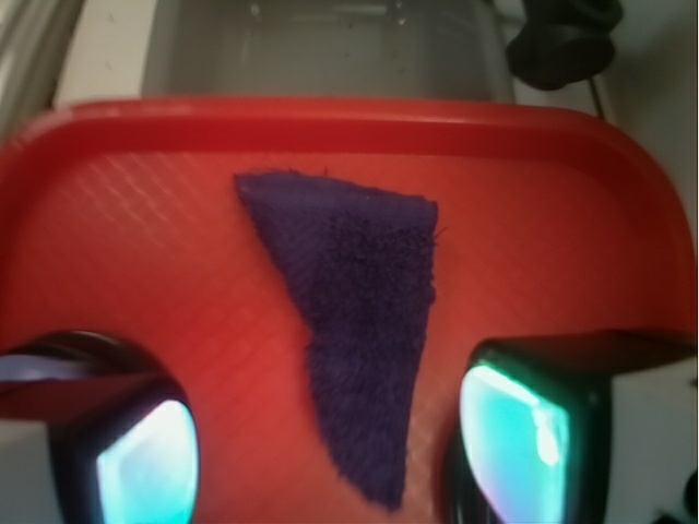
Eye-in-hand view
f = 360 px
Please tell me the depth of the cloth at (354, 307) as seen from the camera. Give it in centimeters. The scene depth at the cloth at (354, 307) is 11.7 cm.
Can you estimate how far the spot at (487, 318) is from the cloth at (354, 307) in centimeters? A string stretched from the cloth at (354, 307) to the spot at (487, 318) would measure 5.7 cm.
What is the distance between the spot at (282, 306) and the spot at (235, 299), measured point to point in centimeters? distance from the spot at (282, 306) to the spot at (235, 299) is roughly 1.8 cm
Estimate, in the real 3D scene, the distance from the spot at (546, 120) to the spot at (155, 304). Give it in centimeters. A string stretched from the spot at (546, 120) to the spot at (155, 304) would measure 16.6 cm.
